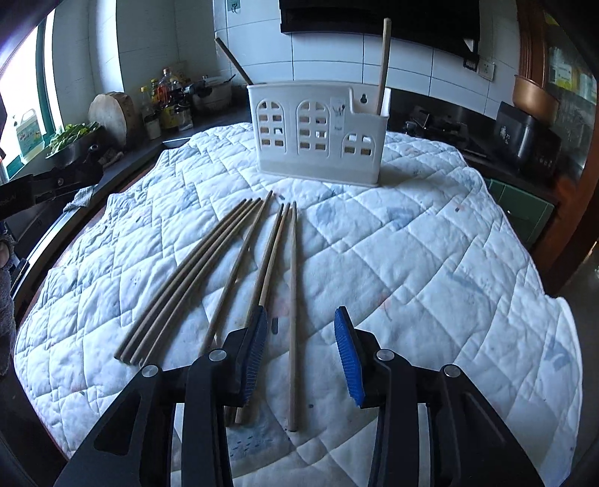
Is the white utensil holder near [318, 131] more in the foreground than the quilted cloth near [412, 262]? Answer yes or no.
no
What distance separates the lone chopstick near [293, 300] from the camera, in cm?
18.5 cm
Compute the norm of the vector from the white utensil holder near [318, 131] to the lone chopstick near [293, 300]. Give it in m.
0.221 m
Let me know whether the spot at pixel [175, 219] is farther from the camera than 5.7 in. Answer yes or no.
yes
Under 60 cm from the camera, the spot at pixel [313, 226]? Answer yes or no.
yes
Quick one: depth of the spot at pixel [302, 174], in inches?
12.9 in
